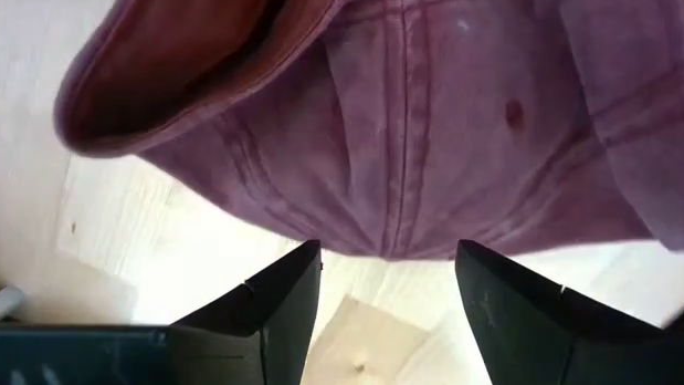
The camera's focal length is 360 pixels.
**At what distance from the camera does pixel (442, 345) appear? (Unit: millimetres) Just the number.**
192

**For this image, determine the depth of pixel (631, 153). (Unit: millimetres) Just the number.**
130

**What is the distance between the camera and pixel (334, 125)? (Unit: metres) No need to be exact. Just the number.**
0.14

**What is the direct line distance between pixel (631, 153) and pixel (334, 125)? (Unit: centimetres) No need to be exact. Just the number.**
11

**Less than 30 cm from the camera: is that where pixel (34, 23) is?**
Yes.

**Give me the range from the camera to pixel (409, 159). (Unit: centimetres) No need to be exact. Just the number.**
14

